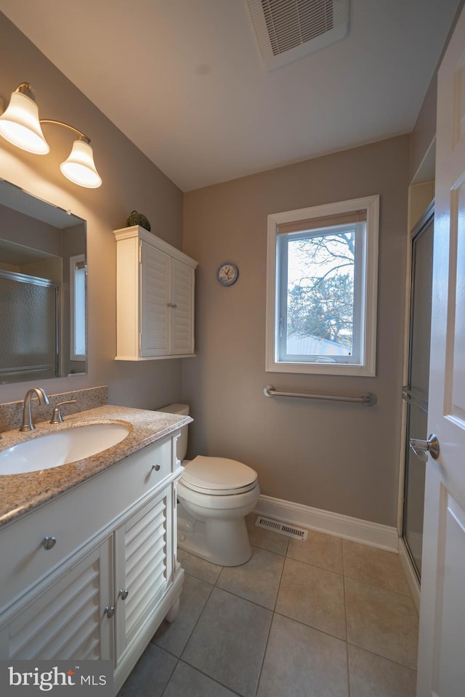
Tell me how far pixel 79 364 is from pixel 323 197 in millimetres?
1715

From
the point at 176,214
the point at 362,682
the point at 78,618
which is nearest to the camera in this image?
the point at 78,618

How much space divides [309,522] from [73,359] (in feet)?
5.71

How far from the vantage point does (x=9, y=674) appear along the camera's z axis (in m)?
0.51

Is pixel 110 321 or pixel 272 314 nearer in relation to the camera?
pixel 110 321

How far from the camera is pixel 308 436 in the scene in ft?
5.32

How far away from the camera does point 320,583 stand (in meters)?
1.25

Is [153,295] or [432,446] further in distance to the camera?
[153,295]

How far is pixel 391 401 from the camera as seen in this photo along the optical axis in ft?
4.75

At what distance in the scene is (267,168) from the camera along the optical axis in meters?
1.67

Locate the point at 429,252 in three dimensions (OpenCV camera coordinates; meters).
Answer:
(0.92, -0.45, 1.15)

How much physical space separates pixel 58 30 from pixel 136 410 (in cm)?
157

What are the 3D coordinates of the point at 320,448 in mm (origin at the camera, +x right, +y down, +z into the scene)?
(570, 650, 1598)

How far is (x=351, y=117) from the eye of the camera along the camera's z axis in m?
1.30

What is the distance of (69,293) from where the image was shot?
1126 millimetres

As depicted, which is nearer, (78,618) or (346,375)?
(78,618)

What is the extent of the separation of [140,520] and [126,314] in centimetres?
96

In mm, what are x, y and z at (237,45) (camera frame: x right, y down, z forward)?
(19, -1236, 1001)

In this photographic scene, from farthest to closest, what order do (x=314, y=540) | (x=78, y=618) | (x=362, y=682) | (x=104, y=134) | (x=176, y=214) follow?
(x=176, y=214) → (x=314, y=540) → (x=104, y=134) → (x=362, y=682) → (x=78, y=618)

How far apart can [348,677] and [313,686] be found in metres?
0.14

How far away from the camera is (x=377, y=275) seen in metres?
1.44

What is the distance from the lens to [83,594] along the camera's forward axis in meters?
0.66

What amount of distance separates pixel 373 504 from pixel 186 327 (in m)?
1.64
